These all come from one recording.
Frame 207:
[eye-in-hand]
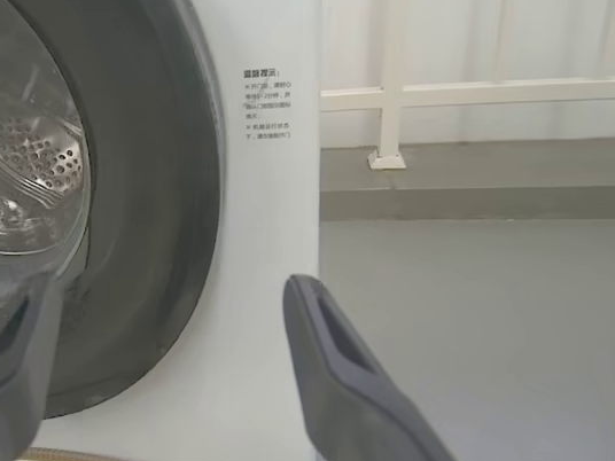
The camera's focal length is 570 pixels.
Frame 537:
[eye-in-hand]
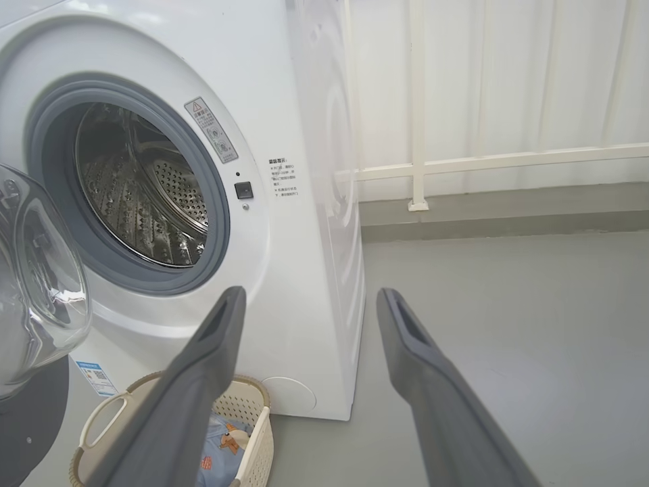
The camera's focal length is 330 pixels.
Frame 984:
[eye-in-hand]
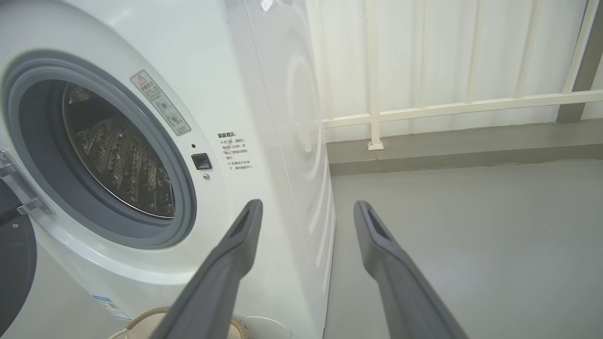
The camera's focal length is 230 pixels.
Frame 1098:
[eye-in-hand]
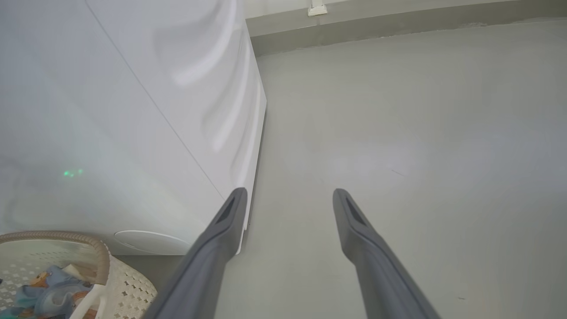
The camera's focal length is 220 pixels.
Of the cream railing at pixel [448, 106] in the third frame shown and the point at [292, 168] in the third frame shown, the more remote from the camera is the cream railing at pixel [448, 106] in the third frame shown.
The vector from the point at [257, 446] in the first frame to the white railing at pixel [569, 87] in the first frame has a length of 101.9 cm.
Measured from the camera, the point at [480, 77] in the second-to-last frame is 92.5 cm away.
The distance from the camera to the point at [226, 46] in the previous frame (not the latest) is 20.5 cm.
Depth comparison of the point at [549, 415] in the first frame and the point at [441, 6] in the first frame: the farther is the point at [441, 6] in the first frame.
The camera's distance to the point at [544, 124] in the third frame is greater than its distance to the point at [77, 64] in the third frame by 74.2 cm.
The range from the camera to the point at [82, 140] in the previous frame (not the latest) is 45.4 cm.
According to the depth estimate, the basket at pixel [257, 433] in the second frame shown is 44.7 cm from the camera.
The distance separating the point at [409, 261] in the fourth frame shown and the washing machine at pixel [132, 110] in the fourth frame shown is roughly 39.9 cm.
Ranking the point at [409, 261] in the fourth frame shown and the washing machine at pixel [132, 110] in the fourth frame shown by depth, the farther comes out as the point at [409, 261] in the fourth frame shown.
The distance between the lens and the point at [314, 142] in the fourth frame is 52.2 cm.
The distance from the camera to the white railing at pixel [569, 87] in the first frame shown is 123.7 cm.
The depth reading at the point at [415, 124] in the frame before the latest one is 114.7 cm.
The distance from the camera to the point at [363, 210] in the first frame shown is 123.3 cm.
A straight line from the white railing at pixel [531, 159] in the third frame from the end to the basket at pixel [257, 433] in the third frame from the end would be 115.3 cm long.
